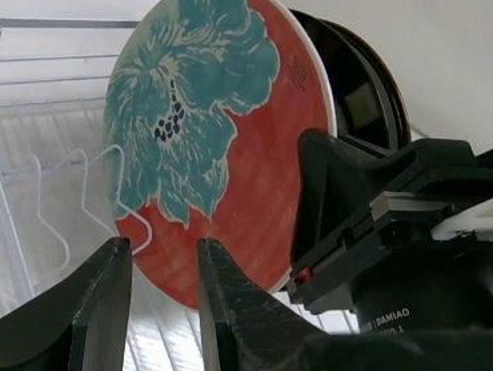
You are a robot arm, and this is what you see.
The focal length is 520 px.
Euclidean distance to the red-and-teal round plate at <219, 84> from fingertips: 19.4 cm
